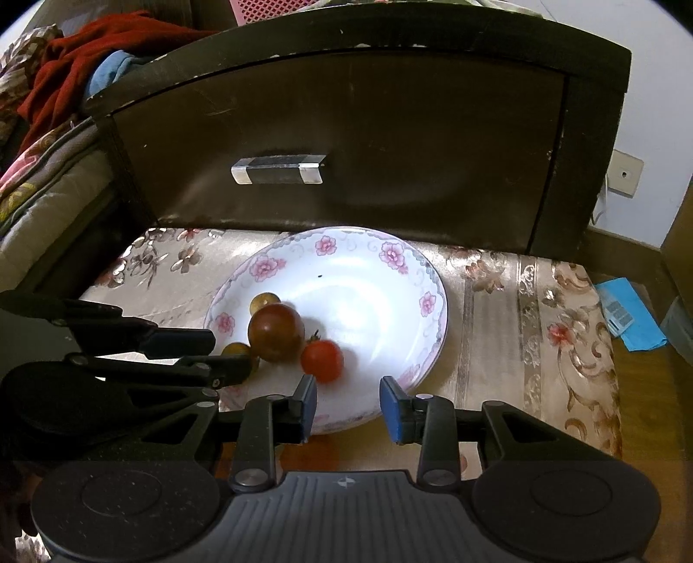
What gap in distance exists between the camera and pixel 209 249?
0.34m

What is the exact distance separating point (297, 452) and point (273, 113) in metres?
0.25

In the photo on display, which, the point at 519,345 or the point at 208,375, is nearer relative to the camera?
the point at 208,375

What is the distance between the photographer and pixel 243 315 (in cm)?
25.7

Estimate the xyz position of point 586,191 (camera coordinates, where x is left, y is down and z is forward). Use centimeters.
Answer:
(-18.6, -9.0, 18.8)

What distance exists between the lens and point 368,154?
23.7 centimetres

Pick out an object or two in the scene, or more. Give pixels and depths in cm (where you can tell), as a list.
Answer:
- large dark red tomato (276, 331): 21.1 cm
- white floral plate (390, 260): 26.2 cm
- clear handle (278, 168)
- small red tomato (322, 360): 20.2 cm
- blue packet (628, 316)
- floral tablecloth (542, 312): 22.9 cm

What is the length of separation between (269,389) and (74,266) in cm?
34.9

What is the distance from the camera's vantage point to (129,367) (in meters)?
0.11

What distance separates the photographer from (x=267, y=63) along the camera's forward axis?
19.1cm

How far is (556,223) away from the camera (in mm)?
220

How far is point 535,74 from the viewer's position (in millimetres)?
142

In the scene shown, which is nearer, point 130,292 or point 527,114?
point 527,114

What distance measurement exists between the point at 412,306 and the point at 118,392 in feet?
0.65

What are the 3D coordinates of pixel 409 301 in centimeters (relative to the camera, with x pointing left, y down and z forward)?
(-4.6, -0.3, 24.1)

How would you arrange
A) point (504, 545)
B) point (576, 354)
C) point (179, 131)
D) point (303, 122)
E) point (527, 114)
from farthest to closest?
1. point (179, 131)
2. point (303, 122)
3. point (576, 354)
4. point (527, 114)
5. point (504, 545)

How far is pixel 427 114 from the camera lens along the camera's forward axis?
196mm

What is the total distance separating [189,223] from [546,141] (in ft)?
1.29
